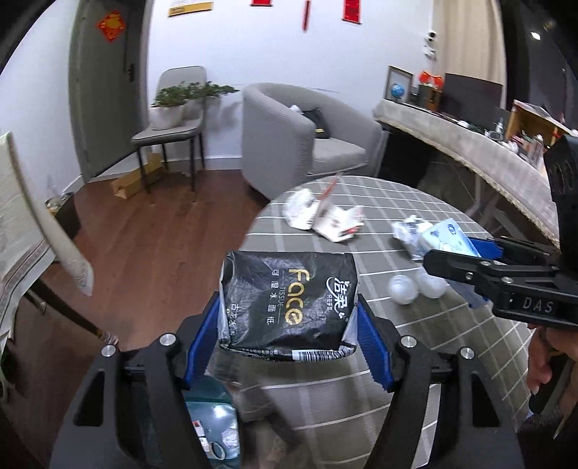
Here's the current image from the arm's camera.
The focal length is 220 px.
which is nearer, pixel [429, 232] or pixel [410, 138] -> pixel [429, 232]
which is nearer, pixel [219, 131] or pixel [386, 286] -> pixel [386, 286]
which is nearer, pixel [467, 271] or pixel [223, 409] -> pixel [467, 271]
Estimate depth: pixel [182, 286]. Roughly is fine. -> ~791 millimeters
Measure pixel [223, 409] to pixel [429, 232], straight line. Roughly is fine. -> ~650 millimeters
